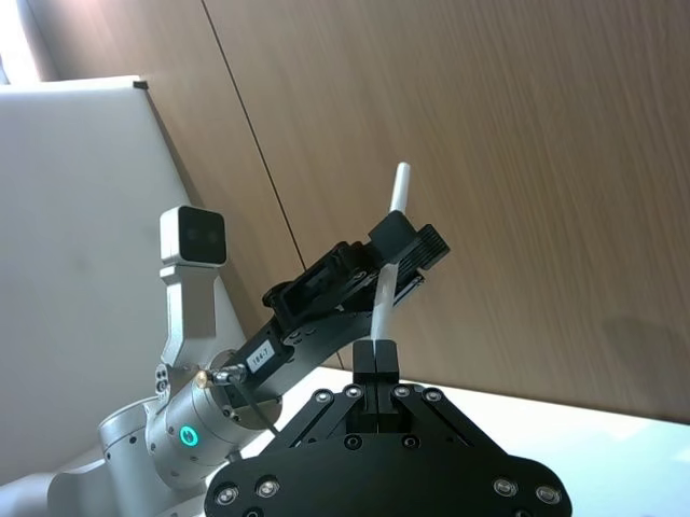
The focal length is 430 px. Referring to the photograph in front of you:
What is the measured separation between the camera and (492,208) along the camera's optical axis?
42.5cm

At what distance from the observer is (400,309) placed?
1.916 ft

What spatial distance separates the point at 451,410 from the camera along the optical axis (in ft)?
0.455

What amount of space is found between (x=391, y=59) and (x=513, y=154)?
163mm

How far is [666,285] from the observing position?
1.118 feet

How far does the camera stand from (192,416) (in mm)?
255

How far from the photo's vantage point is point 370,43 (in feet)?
1.479

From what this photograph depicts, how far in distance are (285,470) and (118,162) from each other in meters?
0.847

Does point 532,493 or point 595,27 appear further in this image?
point 595,27

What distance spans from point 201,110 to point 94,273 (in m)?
0.353

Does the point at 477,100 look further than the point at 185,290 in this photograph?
Yes

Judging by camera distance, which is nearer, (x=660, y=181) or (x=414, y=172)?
(x=660, y=181)

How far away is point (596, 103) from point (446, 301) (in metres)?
0.268

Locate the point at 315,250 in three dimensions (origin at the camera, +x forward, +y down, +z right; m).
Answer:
(0.669, -0.013, -0.050)

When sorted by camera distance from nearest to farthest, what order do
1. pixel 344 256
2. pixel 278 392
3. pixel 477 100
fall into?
pixel 344 256 → pixel 278 392 → pixel 477 100

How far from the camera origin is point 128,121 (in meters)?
0.818

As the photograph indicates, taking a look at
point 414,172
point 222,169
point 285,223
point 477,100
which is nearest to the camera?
point 477,100

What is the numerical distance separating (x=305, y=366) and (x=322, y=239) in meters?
0.410

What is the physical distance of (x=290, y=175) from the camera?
2.092 feet

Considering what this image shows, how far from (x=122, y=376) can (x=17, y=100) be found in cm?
50.9

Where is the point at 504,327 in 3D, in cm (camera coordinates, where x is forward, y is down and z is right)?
(47.4, 7.8, 17.6)

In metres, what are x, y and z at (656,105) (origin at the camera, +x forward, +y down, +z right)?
(0.301, -0.110, 0.222)

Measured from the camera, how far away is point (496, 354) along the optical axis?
1.630 ft
